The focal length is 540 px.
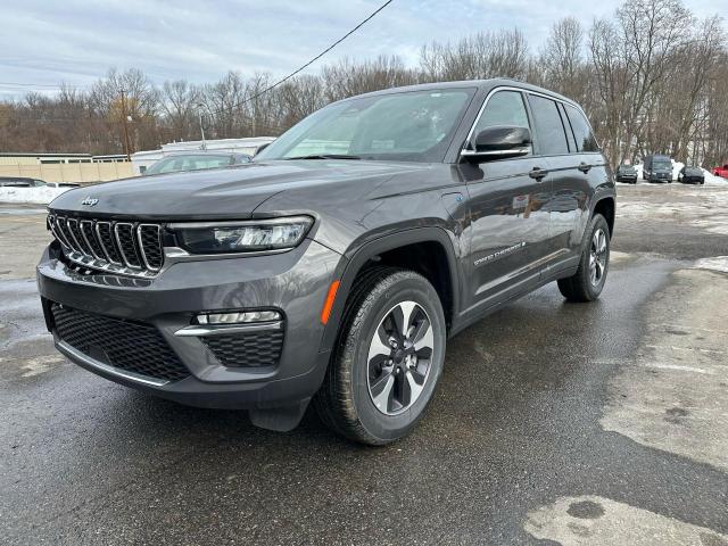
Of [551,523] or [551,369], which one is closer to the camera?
[551,523]

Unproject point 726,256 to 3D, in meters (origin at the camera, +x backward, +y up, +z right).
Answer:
(-8.06, 0.25, 5.41)

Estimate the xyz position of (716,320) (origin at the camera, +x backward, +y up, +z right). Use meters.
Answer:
(-4.76, -0.42, 3.10)

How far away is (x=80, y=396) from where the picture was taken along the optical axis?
3.25 m

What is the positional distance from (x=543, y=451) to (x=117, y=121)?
7936cm

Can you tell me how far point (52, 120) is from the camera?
78125mm

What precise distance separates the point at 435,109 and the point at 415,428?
1.91m

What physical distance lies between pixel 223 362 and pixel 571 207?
3.30 meters

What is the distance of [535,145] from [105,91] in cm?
7970

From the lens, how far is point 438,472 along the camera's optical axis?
2428 mm

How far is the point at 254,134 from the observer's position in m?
61.5

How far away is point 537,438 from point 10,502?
7.86 ft

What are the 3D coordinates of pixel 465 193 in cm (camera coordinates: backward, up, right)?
(-293, 43, 55)

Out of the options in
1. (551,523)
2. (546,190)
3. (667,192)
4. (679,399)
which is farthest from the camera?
(667,192)

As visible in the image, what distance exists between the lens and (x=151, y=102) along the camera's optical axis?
2901 inches

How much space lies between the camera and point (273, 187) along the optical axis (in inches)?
87.0

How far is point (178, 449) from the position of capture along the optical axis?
2631mm

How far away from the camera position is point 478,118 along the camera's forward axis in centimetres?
323

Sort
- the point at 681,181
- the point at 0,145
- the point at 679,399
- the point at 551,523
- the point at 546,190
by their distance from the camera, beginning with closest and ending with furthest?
the point at 551,523
the point at 679,399
the point at 546,190
the point at 681,181
the point at 0,145

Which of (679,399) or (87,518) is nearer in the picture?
(87,518)

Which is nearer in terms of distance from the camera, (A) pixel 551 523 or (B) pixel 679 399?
(A) pixel 551 523

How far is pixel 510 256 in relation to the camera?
3.44 meters

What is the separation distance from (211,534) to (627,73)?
2364 inches
